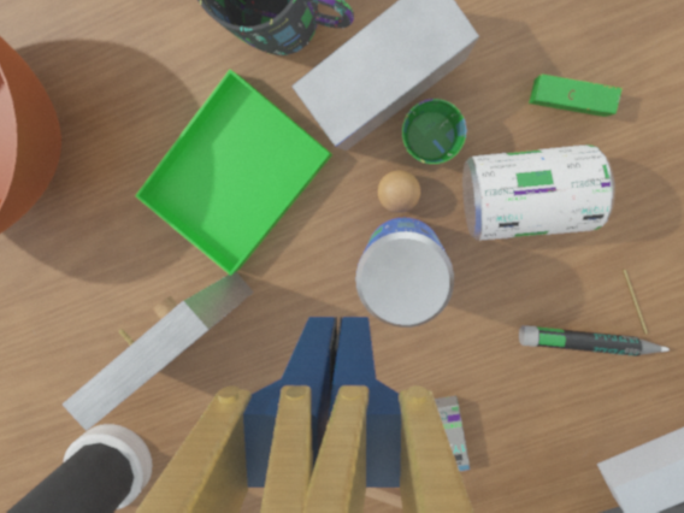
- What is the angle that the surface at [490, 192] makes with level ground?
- about 11 degrees
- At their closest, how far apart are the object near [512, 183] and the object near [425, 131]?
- about 0.4 in
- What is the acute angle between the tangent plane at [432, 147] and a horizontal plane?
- about 0 degrees
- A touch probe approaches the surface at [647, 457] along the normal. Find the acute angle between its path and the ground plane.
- about 0 degrees
